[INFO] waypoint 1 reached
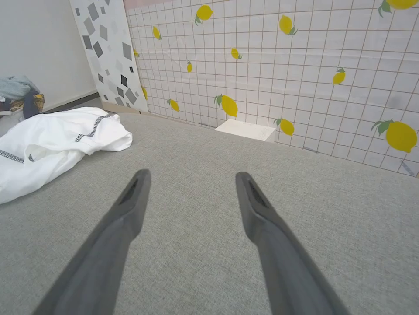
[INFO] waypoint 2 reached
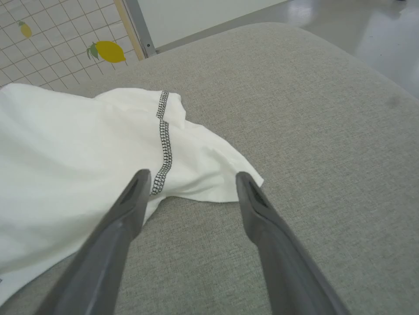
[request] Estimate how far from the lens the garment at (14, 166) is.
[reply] Roughly 0.160 m
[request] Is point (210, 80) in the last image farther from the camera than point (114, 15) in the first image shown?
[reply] No
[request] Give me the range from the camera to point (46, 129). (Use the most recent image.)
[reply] Roughly 0.174 m
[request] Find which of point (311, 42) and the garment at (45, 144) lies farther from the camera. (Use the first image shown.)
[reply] Point (311, 42)
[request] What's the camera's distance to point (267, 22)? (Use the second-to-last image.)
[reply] Roughly 0.728 m
